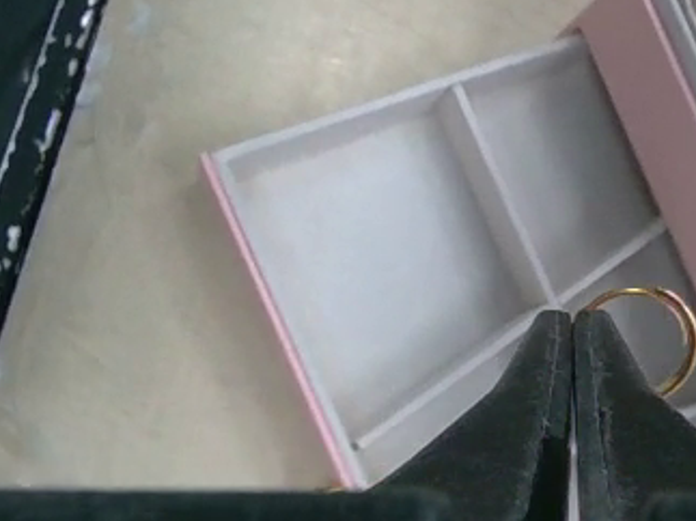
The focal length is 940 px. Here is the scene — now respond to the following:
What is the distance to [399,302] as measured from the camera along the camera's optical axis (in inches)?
12.67

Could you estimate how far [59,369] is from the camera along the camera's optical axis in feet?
1.003

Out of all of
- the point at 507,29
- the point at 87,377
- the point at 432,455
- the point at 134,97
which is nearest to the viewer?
the point at 432,455

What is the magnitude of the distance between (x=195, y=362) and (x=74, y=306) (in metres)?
0.039

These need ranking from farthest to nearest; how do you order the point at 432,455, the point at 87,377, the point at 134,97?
the point at 134,97 → the point at 87,377 → the point at 432,455

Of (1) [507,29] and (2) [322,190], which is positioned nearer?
(2) [322,190]

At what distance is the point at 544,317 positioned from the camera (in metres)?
0.137

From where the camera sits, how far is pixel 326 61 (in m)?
0.342

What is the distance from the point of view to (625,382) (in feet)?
0.345

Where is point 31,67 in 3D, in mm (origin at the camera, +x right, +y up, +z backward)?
(-95, 60, -319)

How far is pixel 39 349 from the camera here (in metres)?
0.306

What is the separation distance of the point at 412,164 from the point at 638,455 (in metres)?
0.254

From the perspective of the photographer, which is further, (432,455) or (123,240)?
(123,240)

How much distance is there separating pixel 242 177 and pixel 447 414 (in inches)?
4.00

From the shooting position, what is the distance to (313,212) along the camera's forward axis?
0.323 m

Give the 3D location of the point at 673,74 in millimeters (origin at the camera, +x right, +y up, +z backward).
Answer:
(102, 59, -282)

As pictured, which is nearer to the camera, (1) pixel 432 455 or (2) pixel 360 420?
(1) pixel 432 455

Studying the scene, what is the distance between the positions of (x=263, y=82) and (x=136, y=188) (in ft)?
0.182

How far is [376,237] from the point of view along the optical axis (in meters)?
0.325

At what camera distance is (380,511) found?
3.5 centimetres

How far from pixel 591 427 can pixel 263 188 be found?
23.9 centimetres

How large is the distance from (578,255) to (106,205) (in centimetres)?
15.7

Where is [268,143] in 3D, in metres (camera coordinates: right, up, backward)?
(-0.023, 0.036, -0.301)
